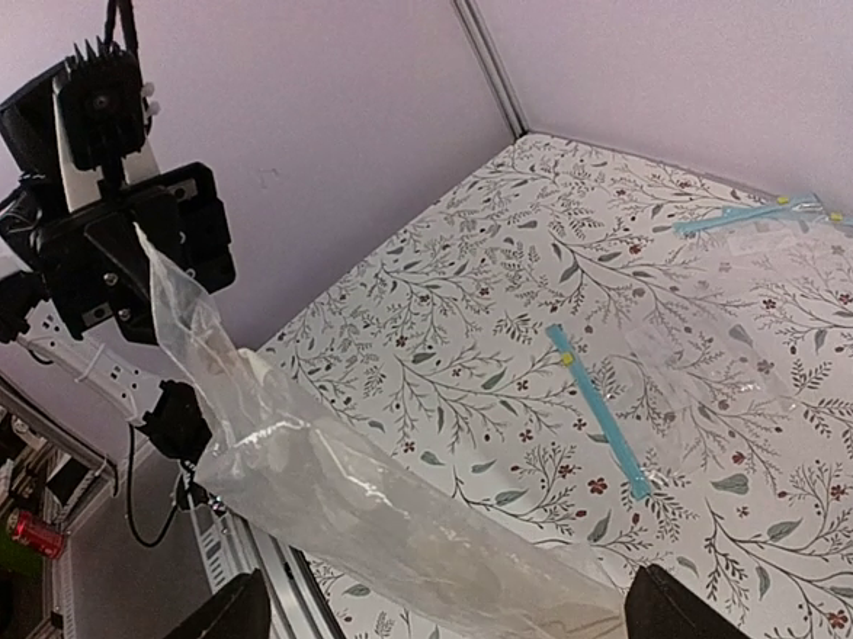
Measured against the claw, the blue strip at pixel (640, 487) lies right.
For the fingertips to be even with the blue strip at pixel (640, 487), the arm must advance 24 cm.
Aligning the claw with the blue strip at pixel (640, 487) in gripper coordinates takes 17 cm right and 19 cm down.
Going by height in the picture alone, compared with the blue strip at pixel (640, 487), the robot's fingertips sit lower.
